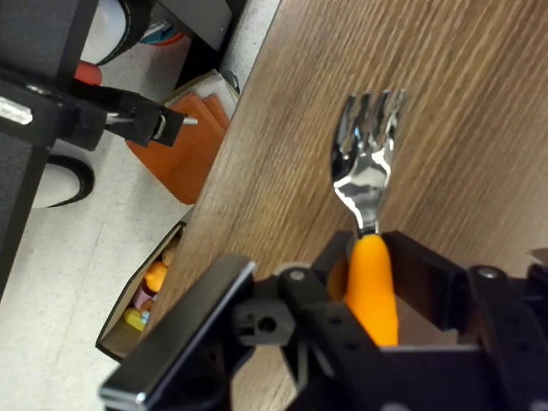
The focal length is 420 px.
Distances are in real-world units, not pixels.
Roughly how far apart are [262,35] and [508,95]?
70.2 centimetres

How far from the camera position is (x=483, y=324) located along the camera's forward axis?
9.2 cm

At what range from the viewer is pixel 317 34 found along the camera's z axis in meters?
0.206

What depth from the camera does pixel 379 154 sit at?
0.180m

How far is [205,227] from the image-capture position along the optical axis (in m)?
0.228

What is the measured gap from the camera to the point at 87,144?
6.64 inches

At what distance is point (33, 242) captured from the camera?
97.2 centimetres

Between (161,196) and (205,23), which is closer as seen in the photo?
(205,23)

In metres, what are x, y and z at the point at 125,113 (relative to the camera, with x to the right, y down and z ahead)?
(-0.077, -0.048, 0.224)

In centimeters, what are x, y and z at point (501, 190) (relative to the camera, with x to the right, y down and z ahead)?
(12.3, -0.8, 22.0)

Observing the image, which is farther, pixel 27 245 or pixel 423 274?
pixel 27 245

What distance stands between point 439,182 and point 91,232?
0.891m

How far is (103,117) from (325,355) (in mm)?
127

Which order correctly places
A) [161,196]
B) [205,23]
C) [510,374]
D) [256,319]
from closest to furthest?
[510,374] < [256,319] < [205,23] < [161,196]

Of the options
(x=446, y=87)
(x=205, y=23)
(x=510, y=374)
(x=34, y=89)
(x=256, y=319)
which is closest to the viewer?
(x=510, y=374)

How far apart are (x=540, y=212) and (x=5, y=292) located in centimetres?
110.5

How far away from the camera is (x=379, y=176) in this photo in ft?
0.581

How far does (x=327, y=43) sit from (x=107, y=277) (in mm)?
901

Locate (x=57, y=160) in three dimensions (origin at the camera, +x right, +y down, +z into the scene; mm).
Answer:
(-438, -91, 879)

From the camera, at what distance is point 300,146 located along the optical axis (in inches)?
8.57

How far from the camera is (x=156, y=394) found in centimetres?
8.0

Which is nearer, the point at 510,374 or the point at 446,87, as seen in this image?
the point at 510,374

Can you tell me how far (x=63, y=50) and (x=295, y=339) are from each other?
0.155m
